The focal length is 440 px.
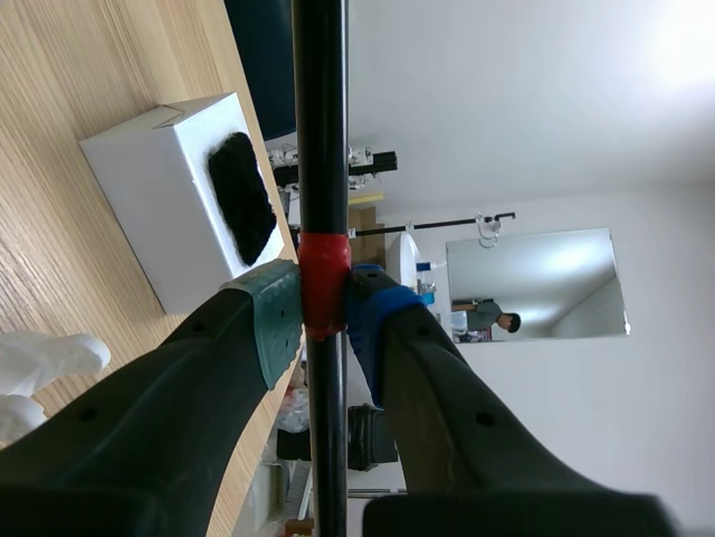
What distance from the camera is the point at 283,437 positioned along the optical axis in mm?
1707

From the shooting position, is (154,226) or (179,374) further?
(154,226)

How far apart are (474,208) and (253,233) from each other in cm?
254.4

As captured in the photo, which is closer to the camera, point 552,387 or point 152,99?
point 152,99

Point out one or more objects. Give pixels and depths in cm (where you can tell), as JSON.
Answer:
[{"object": "red band", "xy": [324, 285]}, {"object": "rod", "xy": [318, 158], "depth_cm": 10.6}]

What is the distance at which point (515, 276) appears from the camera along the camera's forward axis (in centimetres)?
265.9

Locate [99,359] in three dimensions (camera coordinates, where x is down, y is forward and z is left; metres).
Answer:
(0.051, 0.235, 0.144)

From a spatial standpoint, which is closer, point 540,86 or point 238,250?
point 238,250

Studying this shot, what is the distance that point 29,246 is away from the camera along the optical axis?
259 millimetres

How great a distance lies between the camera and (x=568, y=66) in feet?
5.698

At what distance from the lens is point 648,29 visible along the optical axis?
5.196 feet

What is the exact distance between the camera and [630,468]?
2.245 meters

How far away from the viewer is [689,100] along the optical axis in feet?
6.281

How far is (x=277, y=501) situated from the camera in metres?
1.699

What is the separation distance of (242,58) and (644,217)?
2726 mm

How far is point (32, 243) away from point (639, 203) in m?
3.038

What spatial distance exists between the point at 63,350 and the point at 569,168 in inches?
101.24

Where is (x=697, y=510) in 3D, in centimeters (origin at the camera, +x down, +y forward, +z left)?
(122.1, 215.5, -166.2)
